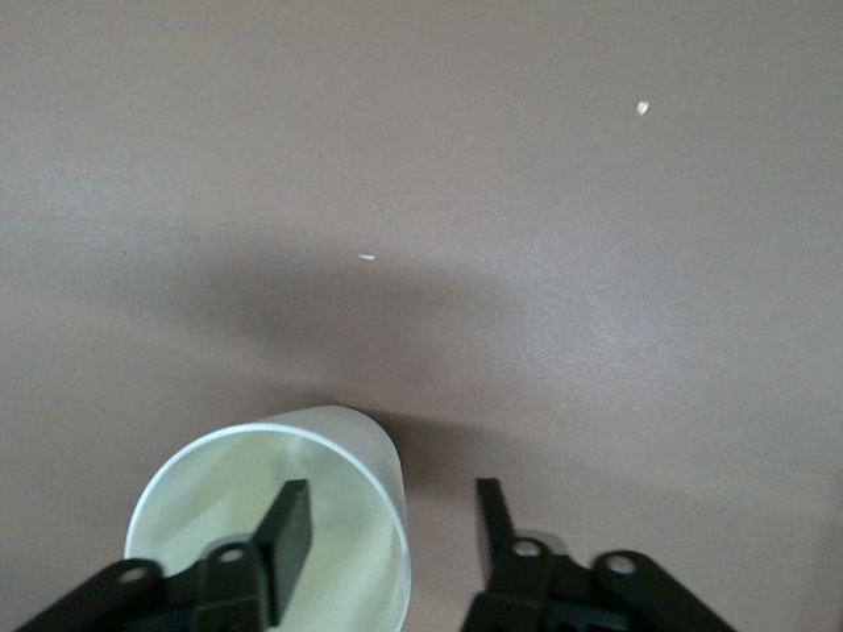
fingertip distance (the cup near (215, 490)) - 5.7 cm
